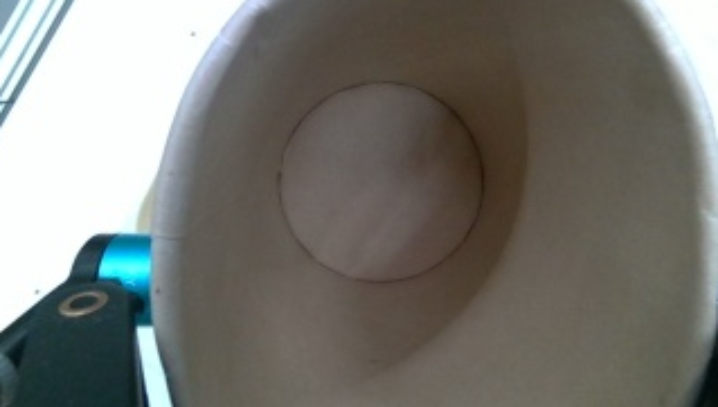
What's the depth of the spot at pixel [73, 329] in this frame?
63 mm
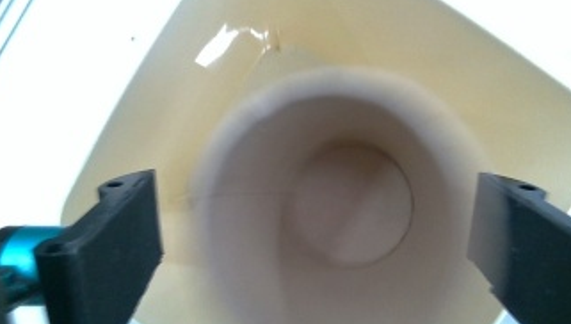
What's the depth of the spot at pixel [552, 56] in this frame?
271 mm
